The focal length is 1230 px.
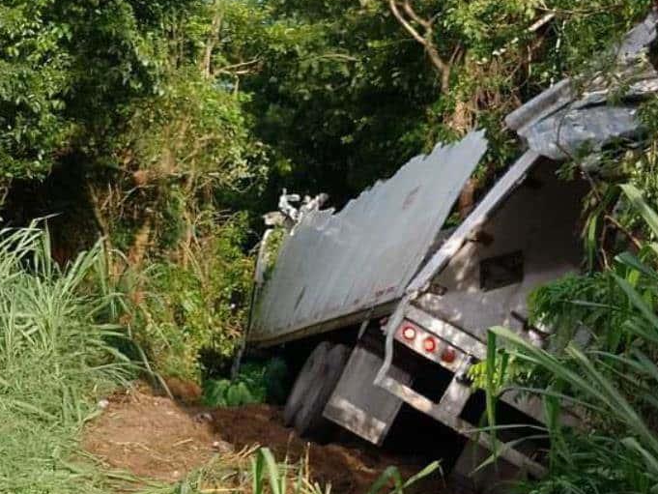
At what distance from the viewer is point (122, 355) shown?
8081 millimetres

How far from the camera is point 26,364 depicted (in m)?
7.20

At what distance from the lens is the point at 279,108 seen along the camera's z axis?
69.5 feet

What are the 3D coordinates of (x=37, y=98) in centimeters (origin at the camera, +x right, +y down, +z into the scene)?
(-226, -115, 944)

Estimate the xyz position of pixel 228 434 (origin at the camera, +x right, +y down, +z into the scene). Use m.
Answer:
(-0.66, 1.23, 8.02)

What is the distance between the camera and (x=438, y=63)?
16.0m

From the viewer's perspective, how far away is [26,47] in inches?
382

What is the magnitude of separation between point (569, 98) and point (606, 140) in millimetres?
634

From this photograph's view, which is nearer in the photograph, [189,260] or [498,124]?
[498,124]

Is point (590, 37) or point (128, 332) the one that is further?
point (128, 332)

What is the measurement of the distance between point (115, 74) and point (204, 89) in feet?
8.59

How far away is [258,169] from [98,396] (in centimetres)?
868

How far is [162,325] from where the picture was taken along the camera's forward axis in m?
10.5

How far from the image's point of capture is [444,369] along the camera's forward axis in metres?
7.87

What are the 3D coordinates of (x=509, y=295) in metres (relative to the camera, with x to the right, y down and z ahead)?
(1.10, 0.29, 7.54)

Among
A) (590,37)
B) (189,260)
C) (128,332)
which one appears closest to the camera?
(590,37)

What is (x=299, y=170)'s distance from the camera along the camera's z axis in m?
21.7

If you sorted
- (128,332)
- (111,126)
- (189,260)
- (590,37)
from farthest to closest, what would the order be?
(189,260) → (111,126) → (128,332) → (590,37)

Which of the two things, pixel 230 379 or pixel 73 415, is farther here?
pixel 230 379

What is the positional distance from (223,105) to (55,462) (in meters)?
7.40

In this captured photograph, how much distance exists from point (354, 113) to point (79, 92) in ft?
31.3

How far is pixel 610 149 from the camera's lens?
582 cm

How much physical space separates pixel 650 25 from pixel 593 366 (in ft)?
11.1
